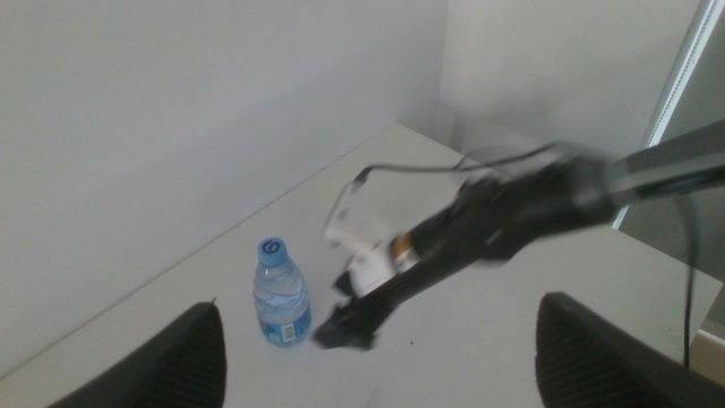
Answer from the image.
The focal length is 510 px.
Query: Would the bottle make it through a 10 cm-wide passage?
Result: Yep
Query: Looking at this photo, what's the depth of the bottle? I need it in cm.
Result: 57.1 cm
